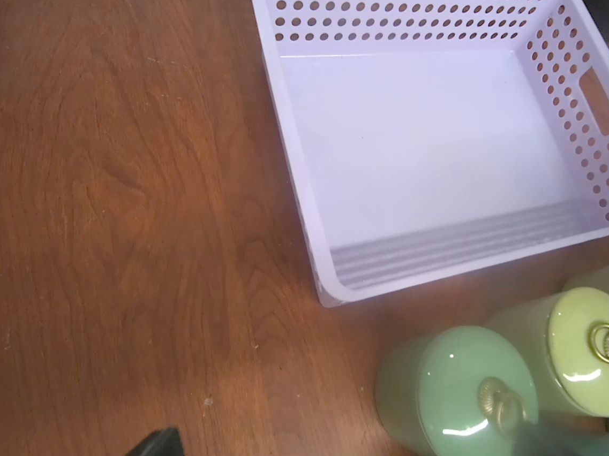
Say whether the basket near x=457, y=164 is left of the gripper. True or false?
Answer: false
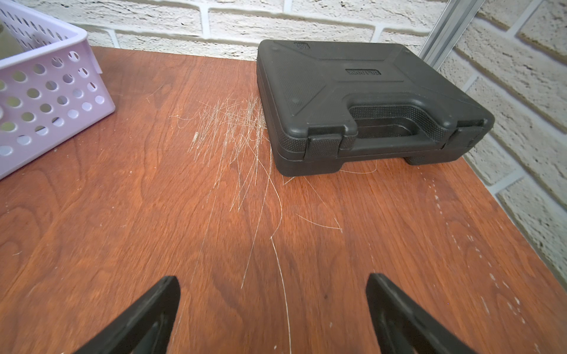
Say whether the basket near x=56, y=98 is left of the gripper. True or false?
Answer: true
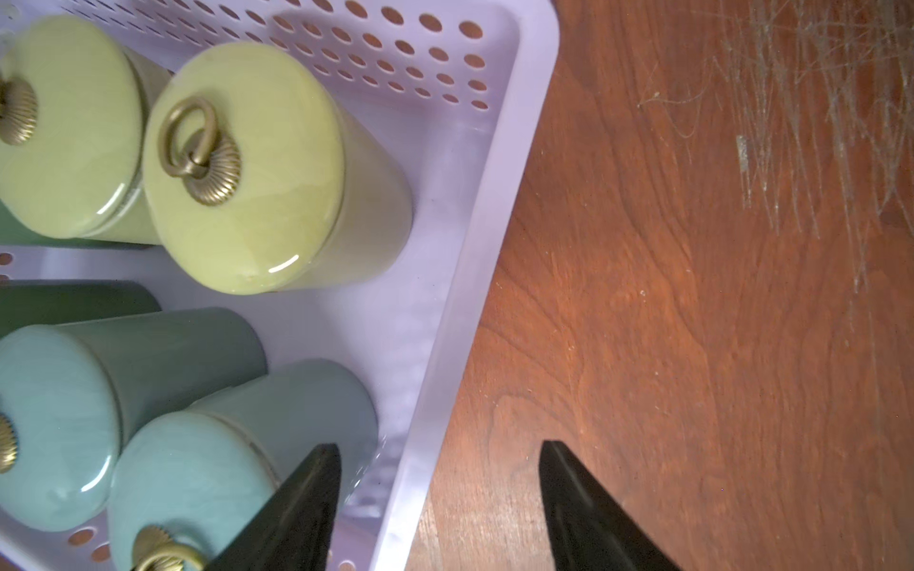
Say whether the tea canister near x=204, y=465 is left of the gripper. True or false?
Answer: true
